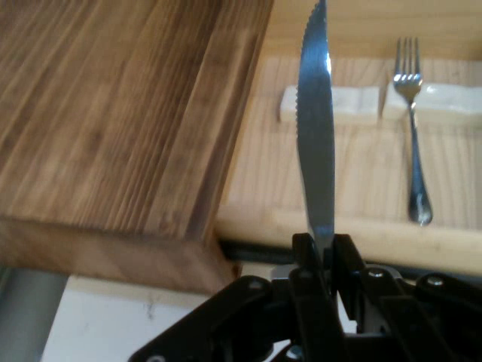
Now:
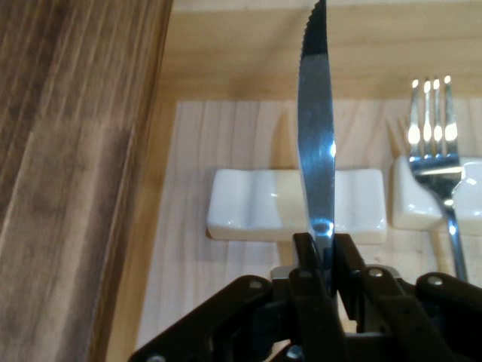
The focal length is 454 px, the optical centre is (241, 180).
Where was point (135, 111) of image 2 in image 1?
[260, 28]
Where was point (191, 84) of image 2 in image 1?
[275, 43]
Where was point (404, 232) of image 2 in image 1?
[387, 121]
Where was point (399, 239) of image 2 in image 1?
[385, 123]
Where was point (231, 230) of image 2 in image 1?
[292, 113]
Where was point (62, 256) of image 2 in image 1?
[227, 77]
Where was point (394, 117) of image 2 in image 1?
[390, 68]
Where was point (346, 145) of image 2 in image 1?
[361, 80]
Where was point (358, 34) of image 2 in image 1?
[371, 13]
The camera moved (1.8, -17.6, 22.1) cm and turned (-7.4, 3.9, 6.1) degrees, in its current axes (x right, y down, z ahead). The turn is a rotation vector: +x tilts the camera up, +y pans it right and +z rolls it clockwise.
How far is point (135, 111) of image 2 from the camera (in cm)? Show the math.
In image 1: (260, 28)
Lens distortion: small
With the camera's turn undone = (260, 28) rotated by (7.4, -3.9, -6.1) degrees = (209, -40)
Disparity in y = -40 - 111 = -151 px
Pixels from centre = -40 - 180 = -220 px
Depth = (focal length * move down - pixels from centre * move ahead) / disparity = (454 * (-17.6) - (-220) * 22.1) / (-151) = (-7990.4 - (-4862)) / (-151) = -3128.4 / (-151) = 20.7 cm
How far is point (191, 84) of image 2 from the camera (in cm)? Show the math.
In image 1: (275, 43)
Lens distortion: small
With the camera's turn undone = (275, 43) rotated by (7.4, -3.9, -6.1) degrees = (226, -25)
Disparity in y = -25 - 84 = -109 px
Pixels from centre = -25 - 180 = -205 px
Depth = (focal length * move down - pixels from centre * move ahead) / disparity = (454 * (-17.6) - (-205) * 22.1) / (-109) = (-7990.4 - (-4530.5)) / (-109) = -3459.9 / (-109) = 31.7 cm
